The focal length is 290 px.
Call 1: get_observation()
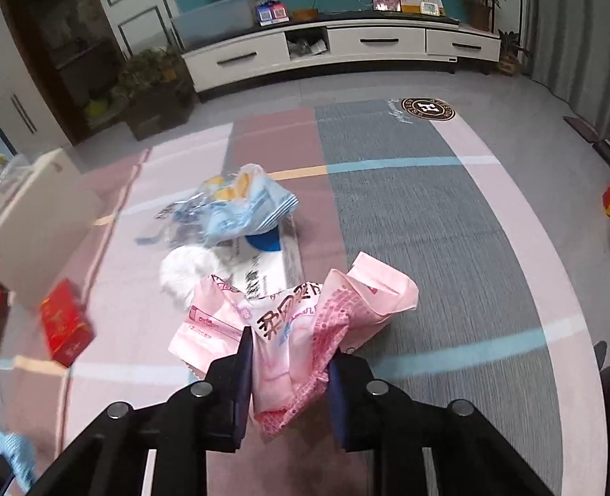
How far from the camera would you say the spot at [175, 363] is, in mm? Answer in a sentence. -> Seen from the camera, the spot at [175, 363] lies at a depth of 183 millimeters.
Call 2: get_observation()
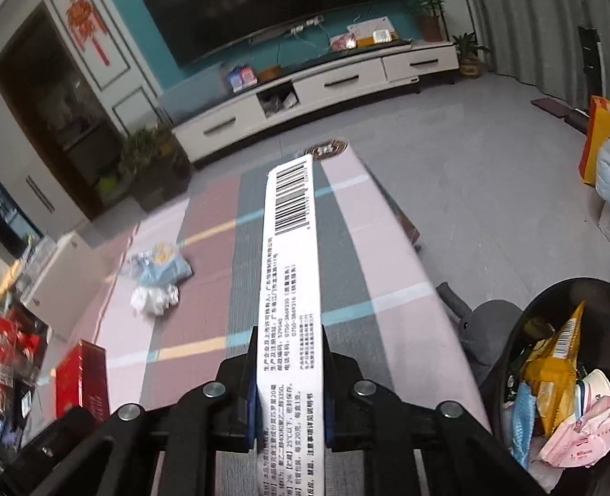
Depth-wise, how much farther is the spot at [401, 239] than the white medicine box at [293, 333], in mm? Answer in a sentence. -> The range offset of the spot at [401, 239] beyond the white medicine box at [293, 333] is 219 millimeters.
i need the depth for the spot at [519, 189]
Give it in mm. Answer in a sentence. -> The camera sees the spot at [519, 189] at a depth of 815 millimeters.
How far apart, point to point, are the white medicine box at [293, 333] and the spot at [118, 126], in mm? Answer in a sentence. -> A straight line from the white medicine box at [293, 333] to the spot at [118, 126] would be 2461 millimeters long.
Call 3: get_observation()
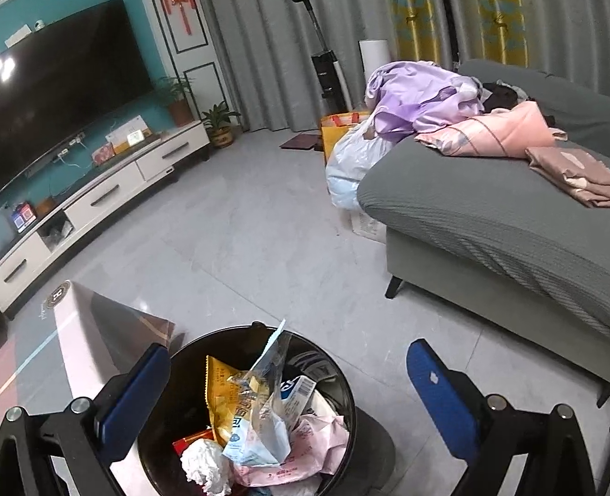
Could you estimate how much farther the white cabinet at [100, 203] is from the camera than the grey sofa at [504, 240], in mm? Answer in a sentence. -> The depth gap between the grey sofa at [504, 240] and the farther white cabinet at [100, 203] is 1135 millimeters.
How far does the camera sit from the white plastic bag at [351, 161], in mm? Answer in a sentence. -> The distance from the camera to the white plastic bag at [351, 161] is 852 millimeters.
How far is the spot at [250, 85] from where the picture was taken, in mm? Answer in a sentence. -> The spot at [250, 85] has a depth from the camera of 2196 millimeters.
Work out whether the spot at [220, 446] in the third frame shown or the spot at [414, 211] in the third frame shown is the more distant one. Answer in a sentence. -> Depth comparison of the spot at [220, 446] in the third frame shown and the spot at [414, 211] in the third frame shown: the farther is the spot at [414, 211] in the third frame shown.
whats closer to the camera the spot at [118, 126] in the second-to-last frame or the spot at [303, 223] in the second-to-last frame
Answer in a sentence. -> Measured from the camera, the closer of the spot at [118, 126] in the second-to-last frame and the spot at [303, 223] in the second-to-last frame is the spot at [303, 223] in the second-to-last frame.
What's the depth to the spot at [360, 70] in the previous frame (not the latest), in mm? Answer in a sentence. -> The image puts the spot at [360, 70] in the previous frame (not the latest) at a depth of 1553 millimeters.
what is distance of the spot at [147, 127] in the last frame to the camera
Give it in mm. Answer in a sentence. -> Along the camera's viewing axis, the spot at [147, 127] in the last frame is 1817 millimeters out.
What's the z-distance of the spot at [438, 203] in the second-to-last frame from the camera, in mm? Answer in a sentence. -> From where the picture was taken, the spot at [438, 203] in the second-to-last frame is about 909 millimeters away.
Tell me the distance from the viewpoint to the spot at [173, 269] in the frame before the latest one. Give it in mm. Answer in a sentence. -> Seen from the camera, the spot at [173, 269] in the frame before the latest one lies at a depth of 362 millimeters.
